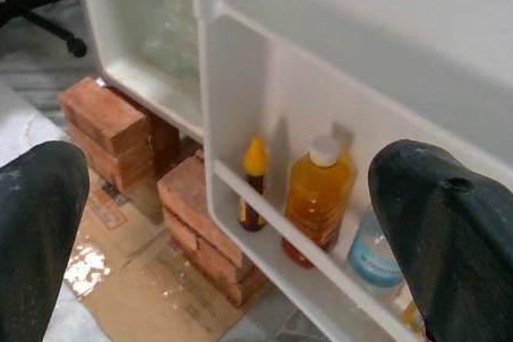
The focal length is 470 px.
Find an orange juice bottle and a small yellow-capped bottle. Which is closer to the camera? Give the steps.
Orange juice bottle: at (314, 210), depth ≈ 49.7 cm
Small yellow-capped bottle: at (254, 186), depth ≈ 56.1 cm
Compare the depths: 49.7 < 56.1
Answer: orange juice bottle
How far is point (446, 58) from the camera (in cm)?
32.5
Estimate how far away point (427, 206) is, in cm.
7.9
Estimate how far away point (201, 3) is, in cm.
41.4
